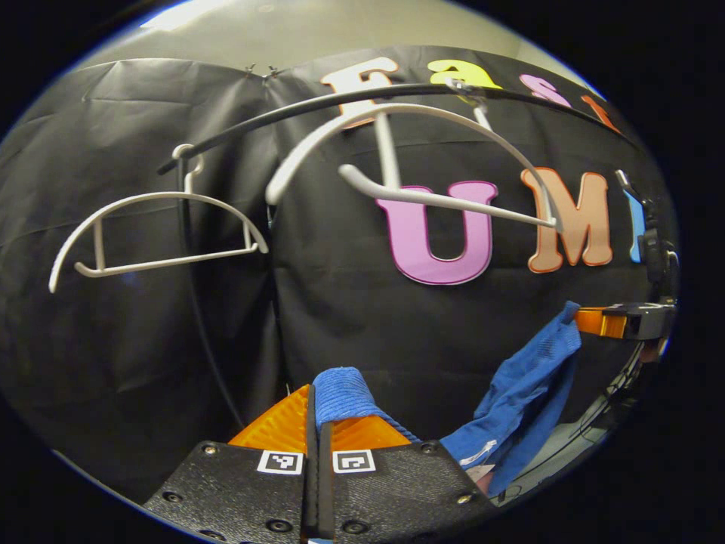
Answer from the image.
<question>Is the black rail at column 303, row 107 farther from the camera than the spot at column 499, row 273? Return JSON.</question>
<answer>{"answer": false}</answer>
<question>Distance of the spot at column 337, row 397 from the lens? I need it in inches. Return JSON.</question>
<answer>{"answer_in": 4.3}</answer>
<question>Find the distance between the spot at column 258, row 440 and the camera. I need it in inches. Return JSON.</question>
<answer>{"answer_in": 2.6}</answer>
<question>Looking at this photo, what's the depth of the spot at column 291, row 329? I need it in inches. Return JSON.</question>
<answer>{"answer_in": 29.6}</answer>
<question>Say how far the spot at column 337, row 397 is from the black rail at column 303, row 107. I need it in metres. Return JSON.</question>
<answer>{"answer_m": 0.295}</answer>
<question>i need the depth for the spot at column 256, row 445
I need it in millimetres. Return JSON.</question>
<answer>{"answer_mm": 63}</answer>
